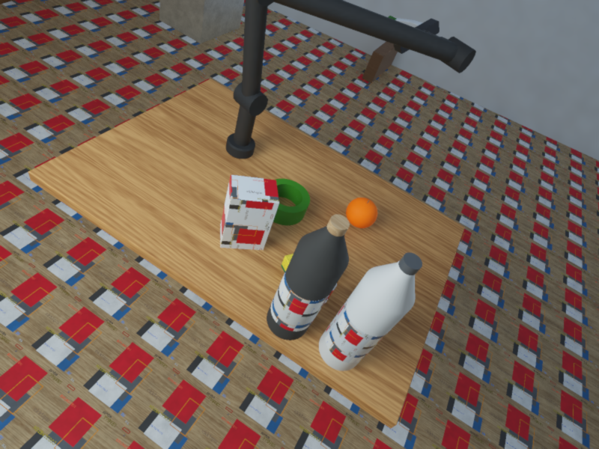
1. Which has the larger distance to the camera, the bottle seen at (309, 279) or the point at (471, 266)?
point at (471, 266)
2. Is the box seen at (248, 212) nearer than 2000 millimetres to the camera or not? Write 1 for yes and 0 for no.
1
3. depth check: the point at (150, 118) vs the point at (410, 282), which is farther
point at (150, 118)
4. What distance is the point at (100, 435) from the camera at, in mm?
1187
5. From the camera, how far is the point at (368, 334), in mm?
664
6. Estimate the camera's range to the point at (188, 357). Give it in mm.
1403
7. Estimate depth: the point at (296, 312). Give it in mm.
709
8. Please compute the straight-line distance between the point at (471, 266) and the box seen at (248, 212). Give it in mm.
1653
